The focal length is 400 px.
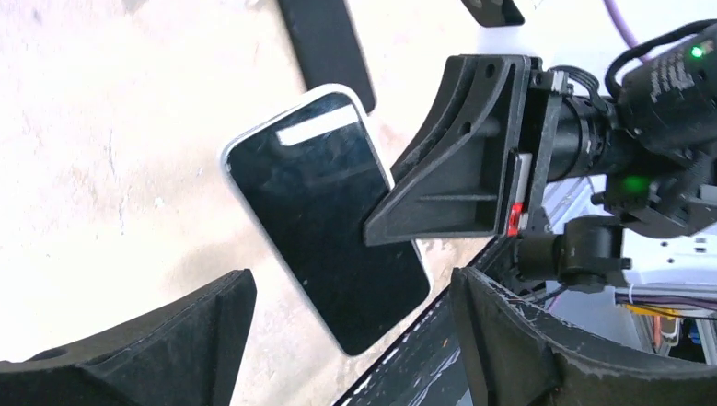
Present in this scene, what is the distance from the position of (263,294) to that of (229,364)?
0.213 m

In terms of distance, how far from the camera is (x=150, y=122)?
11.55 inches

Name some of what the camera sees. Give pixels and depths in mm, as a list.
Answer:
- black screen (328, 218): 209 mm

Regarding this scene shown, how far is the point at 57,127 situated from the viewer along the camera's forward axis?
26.0 cm

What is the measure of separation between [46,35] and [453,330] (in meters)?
0.454

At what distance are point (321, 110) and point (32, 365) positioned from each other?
0.147 metres

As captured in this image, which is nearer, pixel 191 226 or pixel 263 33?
pixel 191 226

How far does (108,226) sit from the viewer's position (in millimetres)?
271

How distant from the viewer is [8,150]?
245 millimetres

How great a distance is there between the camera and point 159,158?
11.61 inches

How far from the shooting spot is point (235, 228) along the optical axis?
0.323 meters

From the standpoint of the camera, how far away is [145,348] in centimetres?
8.1

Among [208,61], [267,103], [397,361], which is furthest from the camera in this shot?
[397,361]

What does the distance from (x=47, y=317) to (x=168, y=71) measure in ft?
0.608

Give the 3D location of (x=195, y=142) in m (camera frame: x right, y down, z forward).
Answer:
(-0.126, -0.047, 0.311)

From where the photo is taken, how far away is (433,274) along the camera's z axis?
45.8 centimetres

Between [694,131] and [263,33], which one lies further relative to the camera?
[263,33]

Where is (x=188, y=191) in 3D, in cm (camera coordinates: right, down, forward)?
(-12.9, -0.8, 30.4)
